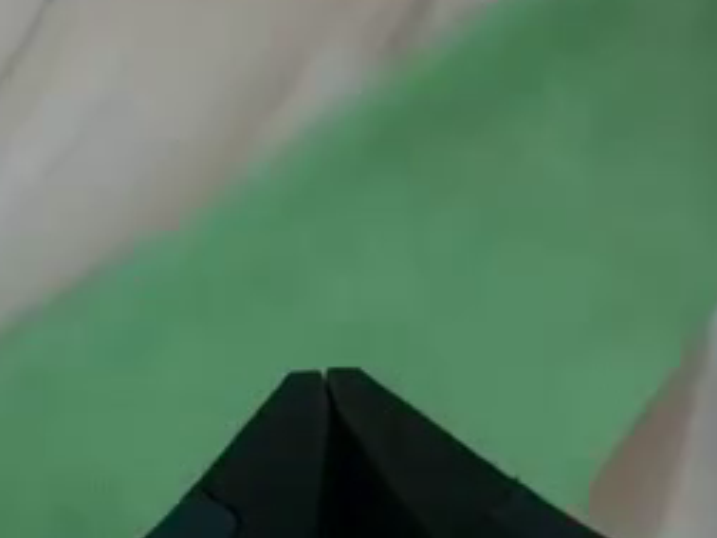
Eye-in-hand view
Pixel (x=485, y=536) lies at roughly 0.068 metres from the camera.
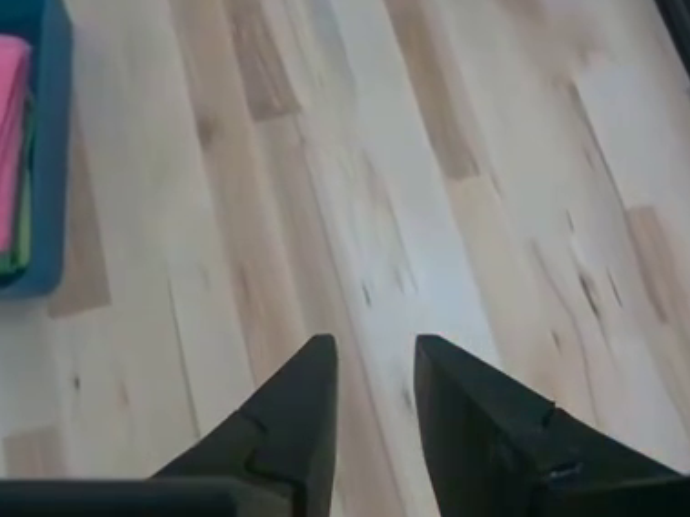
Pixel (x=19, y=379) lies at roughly 0.407 metres from the camera.
